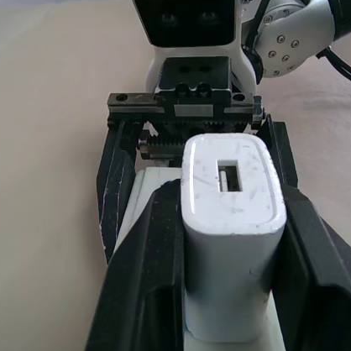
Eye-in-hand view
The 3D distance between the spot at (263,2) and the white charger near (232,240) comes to 197 millimetres.
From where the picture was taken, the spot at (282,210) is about 69 millimetres away.
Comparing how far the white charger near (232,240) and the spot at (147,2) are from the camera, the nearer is the white charger near (232,240).
